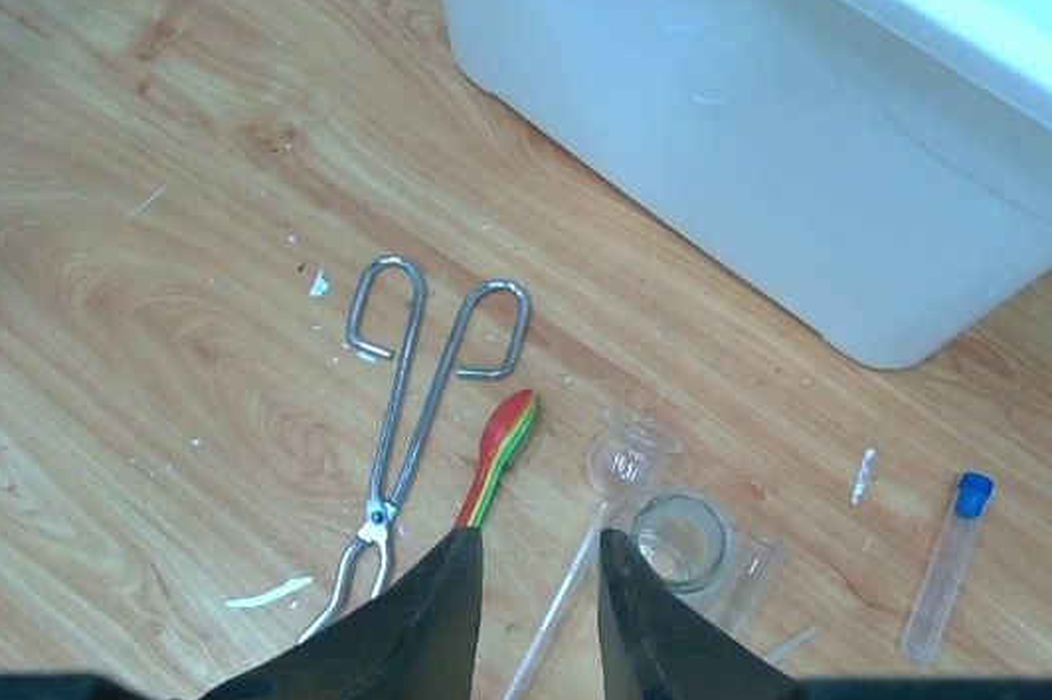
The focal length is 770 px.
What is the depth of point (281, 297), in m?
0.342
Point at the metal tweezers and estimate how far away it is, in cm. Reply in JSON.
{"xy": [382, 507], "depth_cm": 31.3}
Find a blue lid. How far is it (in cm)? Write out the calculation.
Position in the image: (975, 487)
Endpoints: (961, 516), (982, 474)
Apparent size = √((982 - 961)² + (516 - 474)²) = 47 px
Actual size ≈ 2.0 cm
Distance from the camera = focal length × actual size / apparent size = 770 × 2.0 / 47 = 32.8 cm
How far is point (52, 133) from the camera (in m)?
0.364
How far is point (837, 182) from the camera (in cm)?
25.9
